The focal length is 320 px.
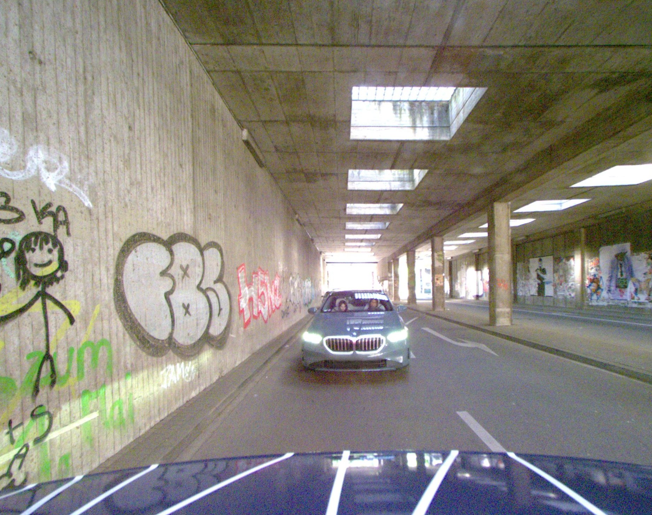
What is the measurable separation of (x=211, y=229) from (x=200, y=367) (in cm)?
218

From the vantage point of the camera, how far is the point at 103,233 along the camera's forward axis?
3046 mm

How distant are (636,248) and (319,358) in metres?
16.9

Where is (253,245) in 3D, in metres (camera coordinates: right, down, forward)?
(-1.70, -0.25, 7.84)

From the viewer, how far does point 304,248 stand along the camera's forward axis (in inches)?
697

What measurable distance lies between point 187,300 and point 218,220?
1746 mm

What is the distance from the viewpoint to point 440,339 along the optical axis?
9.35 m

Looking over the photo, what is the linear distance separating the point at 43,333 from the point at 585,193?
1489cm

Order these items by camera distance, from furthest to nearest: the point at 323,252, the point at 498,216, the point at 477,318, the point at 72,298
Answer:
the point at 323,252 → the point at 477,318 → the point at 498,216 → the point at 72,298

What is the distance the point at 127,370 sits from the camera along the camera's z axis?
317 cm

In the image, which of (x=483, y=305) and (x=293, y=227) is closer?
(x=293, y=227)

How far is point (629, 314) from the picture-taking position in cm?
1386

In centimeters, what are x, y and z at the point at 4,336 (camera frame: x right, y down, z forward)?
(-201, 50, 211)

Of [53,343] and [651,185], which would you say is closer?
[53,343]

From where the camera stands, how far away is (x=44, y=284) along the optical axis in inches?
96.6

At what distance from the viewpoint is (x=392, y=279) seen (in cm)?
3485

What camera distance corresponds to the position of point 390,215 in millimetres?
14913

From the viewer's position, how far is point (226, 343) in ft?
18.8

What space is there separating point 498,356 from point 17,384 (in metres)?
7.64

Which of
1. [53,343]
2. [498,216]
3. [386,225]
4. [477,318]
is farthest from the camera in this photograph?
[386,225]

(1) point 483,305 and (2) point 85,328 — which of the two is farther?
(1) point 483,305

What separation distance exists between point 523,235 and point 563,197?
10662 mm

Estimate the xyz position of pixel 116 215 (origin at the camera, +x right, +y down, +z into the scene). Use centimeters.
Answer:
(-197, -38, 324)
